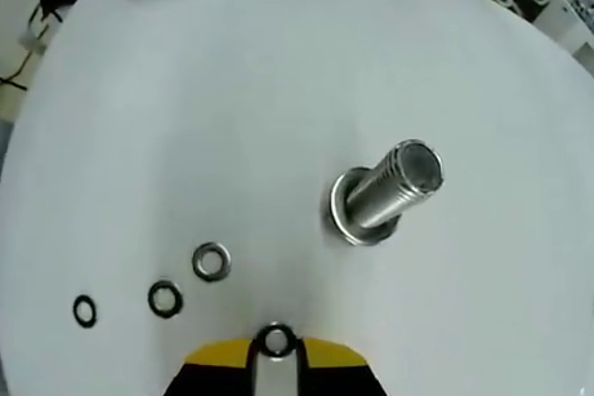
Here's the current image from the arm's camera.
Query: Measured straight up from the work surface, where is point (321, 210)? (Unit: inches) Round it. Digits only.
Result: 0
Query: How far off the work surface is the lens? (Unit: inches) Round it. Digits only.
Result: 5
